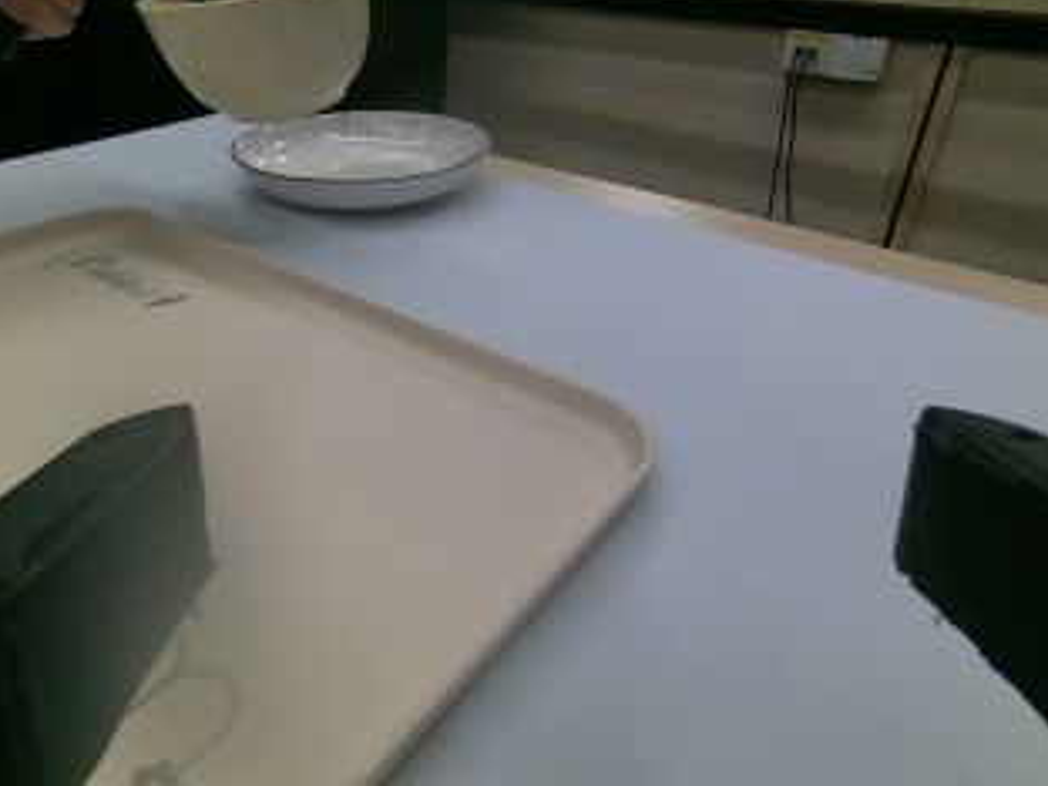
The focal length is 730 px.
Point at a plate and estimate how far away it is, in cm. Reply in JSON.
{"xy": [351, 159], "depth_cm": 55.5}
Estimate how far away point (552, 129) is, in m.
1.674
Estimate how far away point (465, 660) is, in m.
0.178
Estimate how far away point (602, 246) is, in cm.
42.4
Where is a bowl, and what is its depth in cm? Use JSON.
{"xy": [263, 52], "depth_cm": 35.6}
